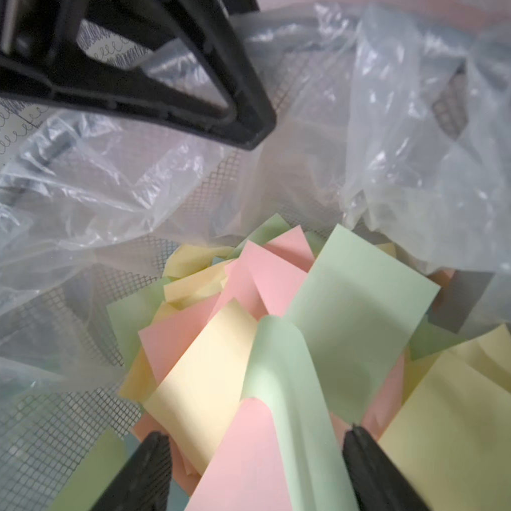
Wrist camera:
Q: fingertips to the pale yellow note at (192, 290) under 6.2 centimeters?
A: no
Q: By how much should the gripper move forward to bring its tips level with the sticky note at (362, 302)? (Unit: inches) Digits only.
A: 2.5
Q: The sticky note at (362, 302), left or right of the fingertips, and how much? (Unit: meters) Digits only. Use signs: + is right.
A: 0.048
